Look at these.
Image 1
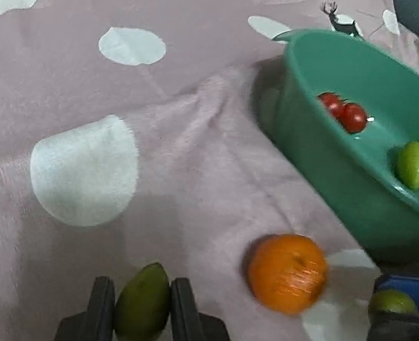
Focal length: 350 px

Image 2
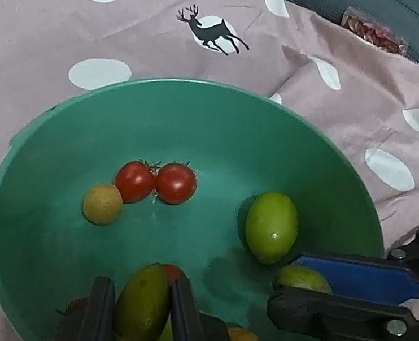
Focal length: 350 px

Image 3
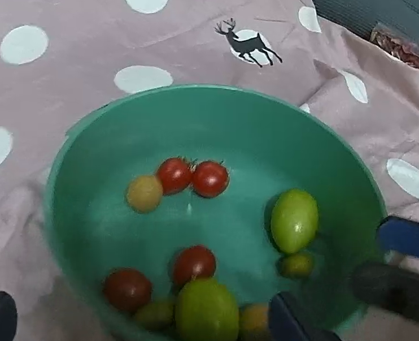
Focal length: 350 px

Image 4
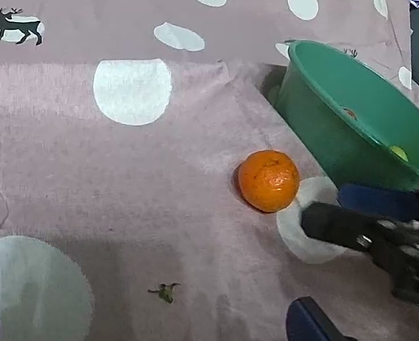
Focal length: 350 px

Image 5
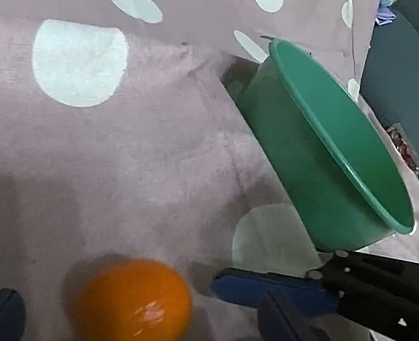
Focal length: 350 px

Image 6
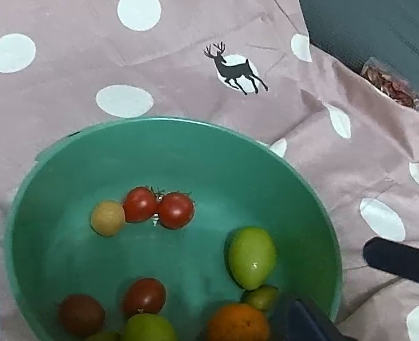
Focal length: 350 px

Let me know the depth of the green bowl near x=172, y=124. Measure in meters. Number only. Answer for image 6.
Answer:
0.270
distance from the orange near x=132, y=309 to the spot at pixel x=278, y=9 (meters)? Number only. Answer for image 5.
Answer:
0.631
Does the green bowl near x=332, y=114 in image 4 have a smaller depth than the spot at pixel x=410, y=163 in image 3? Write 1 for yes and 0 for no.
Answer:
1
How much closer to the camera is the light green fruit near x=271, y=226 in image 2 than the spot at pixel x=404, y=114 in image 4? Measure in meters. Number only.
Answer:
0.151
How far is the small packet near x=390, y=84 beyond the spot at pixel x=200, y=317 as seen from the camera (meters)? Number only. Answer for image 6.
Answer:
0.304
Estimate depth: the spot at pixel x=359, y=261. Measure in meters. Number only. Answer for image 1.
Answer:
0.187
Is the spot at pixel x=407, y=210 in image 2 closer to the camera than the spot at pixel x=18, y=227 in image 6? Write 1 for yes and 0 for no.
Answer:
0
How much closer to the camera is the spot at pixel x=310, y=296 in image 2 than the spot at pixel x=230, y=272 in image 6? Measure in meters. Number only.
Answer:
0.155
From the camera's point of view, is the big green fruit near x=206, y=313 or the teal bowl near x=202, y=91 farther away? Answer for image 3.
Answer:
teal bowl
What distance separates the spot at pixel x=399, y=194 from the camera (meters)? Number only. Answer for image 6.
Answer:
0.432
